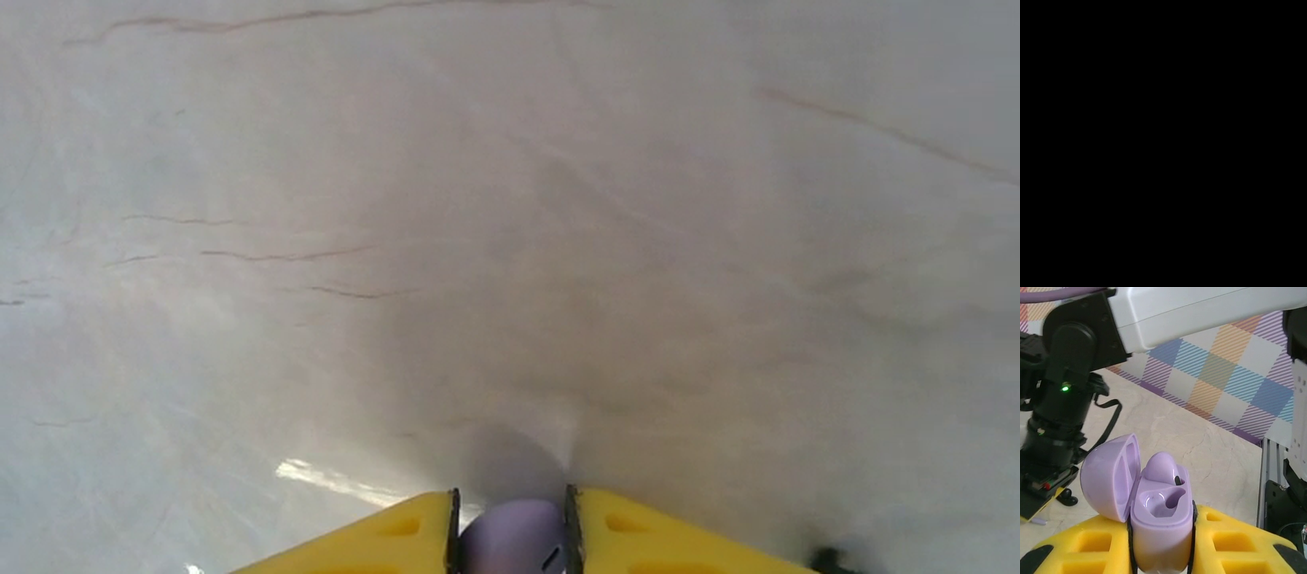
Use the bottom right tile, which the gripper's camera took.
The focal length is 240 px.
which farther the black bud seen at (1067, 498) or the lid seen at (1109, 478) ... the black bud
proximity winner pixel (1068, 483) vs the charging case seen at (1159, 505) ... the charging case seen at (1159, 505)
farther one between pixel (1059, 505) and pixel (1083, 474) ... pixel (1059, 505)
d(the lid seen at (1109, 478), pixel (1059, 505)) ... 0.322 meters
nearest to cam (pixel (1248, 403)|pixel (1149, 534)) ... pixel (1149, 534)
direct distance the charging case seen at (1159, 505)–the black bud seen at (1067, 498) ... 0.312 meters
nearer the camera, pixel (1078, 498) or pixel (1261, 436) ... pixel (1078, 498)
